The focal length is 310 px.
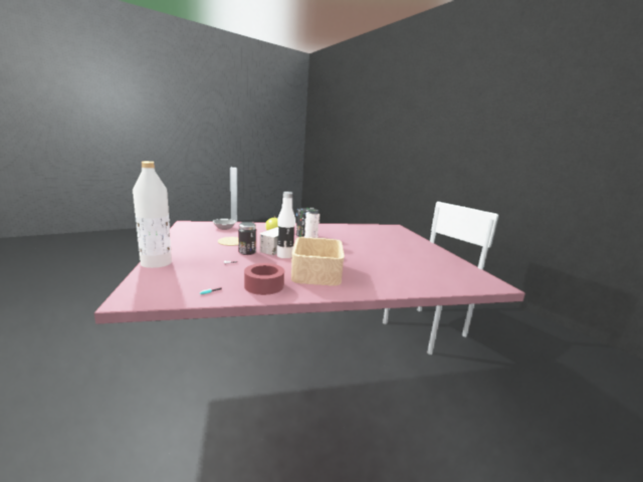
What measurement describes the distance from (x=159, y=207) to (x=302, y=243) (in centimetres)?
45.7

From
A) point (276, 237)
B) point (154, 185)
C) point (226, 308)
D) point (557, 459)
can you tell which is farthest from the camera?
point (557, 459)

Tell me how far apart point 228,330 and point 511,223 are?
235.8 cm

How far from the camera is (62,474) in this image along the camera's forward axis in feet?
3.513

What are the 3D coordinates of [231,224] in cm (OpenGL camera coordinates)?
(-40.4, 7.4, -137.6)

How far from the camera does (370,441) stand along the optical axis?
1.279 metres

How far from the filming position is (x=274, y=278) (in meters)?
0.817

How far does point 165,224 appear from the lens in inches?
36.50

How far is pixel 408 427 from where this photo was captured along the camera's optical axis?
1359 millimetres

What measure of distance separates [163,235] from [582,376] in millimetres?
2311

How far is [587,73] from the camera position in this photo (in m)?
2.050

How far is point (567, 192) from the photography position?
2.209 metres

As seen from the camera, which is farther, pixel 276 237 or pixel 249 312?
pixel 276 237

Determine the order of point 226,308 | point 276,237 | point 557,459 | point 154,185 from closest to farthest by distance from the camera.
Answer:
point 226,308, point 154,185, point 276,237, point 557,459

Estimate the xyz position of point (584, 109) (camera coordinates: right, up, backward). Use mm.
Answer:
(1787, 892, -2083)

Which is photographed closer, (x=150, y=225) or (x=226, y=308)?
(x=226, y=308)

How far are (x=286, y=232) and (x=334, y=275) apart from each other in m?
0.268

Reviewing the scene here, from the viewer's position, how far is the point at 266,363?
169.1cm

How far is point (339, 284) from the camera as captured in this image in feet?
2.997

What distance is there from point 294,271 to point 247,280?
0.470ft

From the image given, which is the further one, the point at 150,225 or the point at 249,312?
the point at 150,225

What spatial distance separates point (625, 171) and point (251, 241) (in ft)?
7.843

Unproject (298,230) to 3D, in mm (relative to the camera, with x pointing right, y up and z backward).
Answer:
(-100, 47, -1354)
